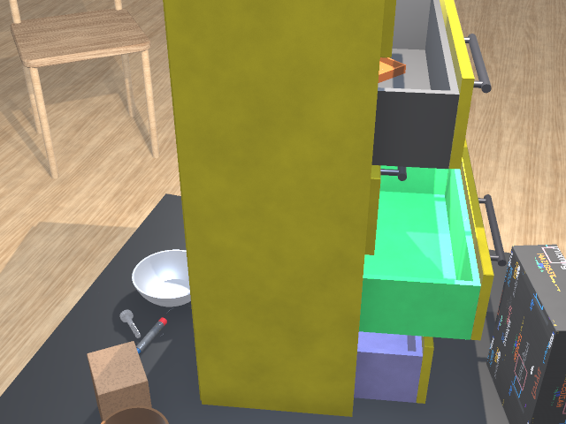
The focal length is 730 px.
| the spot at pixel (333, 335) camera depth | 0.901 meters |
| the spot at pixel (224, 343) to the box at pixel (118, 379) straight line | 0.136 meters |
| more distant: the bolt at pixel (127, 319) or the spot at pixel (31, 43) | The spot at pixel (31, 43) |
